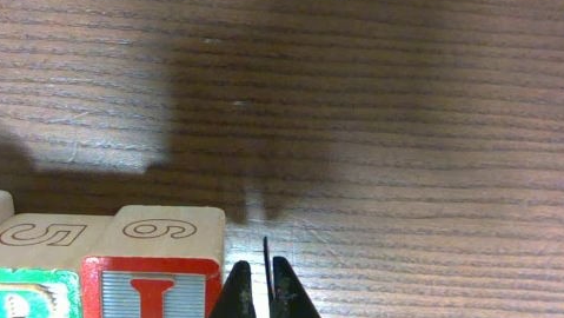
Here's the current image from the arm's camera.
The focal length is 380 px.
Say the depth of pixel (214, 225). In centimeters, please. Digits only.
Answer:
10
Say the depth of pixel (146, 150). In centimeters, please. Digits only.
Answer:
10
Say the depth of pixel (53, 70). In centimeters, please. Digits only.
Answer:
10
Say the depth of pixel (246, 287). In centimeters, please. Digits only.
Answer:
8
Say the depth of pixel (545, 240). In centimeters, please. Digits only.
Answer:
13
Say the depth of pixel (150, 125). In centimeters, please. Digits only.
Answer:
10
